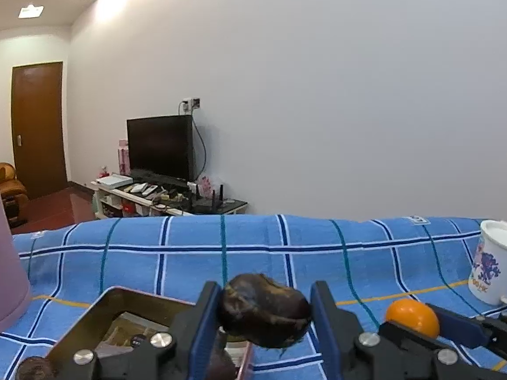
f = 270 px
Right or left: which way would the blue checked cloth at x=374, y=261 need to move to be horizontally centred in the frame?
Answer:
Left.
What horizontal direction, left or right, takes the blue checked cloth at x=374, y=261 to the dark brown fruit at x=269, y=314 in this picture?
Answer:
Left.
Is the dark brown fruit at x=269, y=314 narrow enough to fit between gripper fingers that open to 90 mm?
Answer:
Yes.
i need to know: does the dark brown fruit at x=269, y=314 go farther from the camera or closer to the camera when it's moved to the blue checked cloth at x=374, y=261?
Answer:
Farther.
